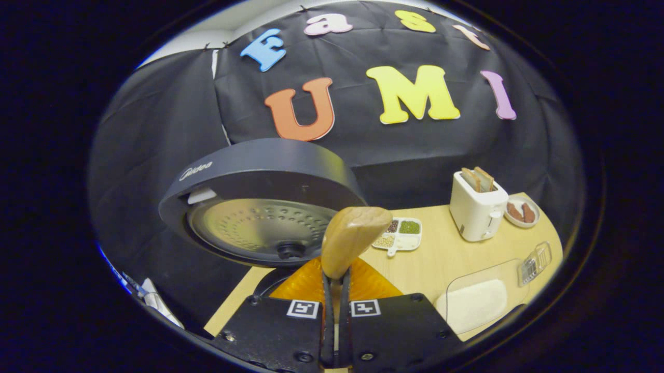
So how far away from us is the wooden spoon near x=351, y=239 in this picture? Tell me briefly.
Estimated at 8.3 centimetres.
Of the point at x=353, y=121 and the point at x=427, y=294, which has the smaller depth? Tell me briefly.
Closer: the point at x=427, y=294
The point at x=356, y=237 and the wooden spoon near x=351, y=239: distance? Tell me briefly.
0.3 centimetres or so.
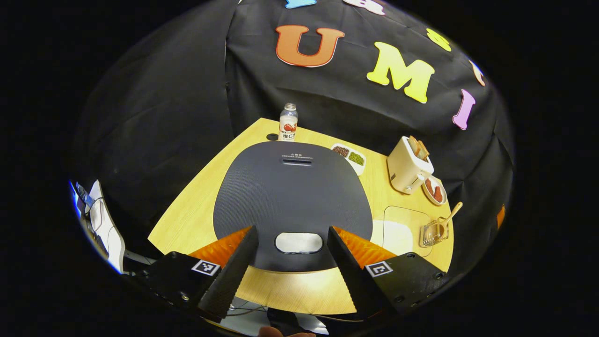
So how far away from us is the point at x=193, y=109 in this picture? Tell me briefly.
Estimated at 54.5 centimetres.
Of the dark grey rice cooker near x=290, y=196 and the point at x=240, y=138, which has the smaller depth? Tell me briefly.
Closer: the dark grey rice cooker near x=290, y=196
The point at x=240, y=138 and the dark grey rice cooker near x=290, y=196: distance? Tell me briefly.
47.4 centimetres or so.
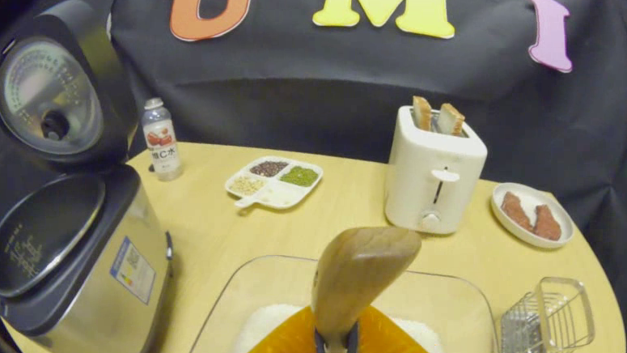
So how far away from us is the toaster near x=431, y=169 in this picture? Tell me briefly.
Estimated at 30.8 centimetres.
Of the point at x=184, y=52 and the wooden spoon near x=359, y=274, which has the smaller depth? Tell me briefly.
Closer: the wooden spoon near x=359, y=274
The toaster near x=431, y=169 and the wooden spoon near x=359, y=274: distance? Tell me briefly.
26.9 centimetres or so.
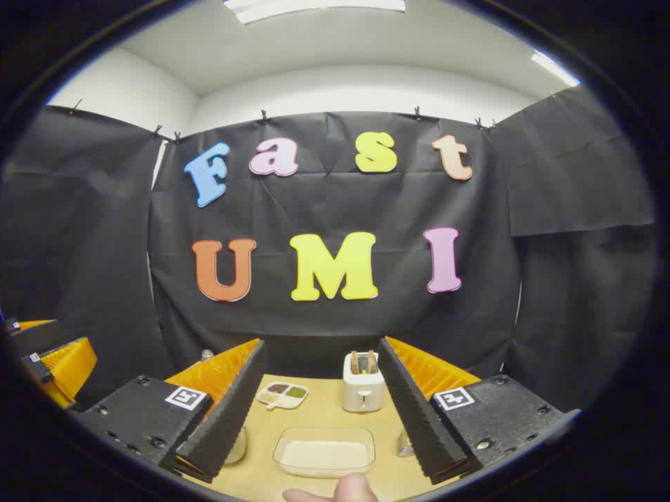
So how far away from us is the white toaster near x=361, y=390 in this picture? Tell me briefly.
Estimated at 49.9 centimetres.
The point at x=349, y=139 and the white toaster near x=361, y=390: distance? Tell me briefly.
112.9 centimetres or so.
